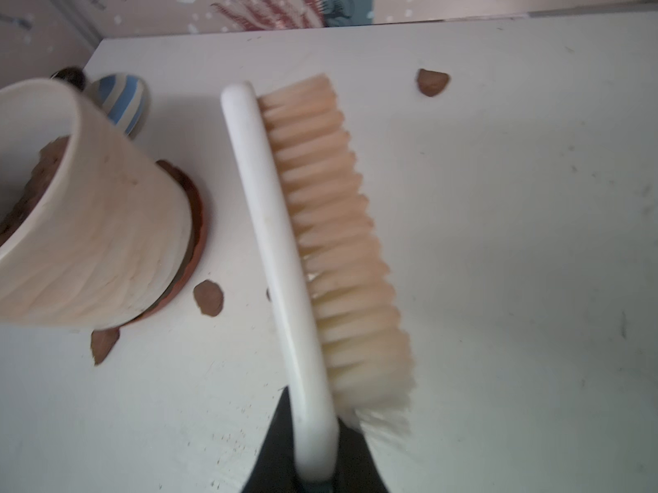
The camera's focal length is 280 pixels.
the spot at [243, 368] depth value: 29 centimetres
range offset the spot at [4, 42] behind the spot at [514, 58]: 11 centimetres
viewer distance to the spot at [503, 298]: 28 centimetres
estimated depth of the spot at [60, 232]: 19 centimetres
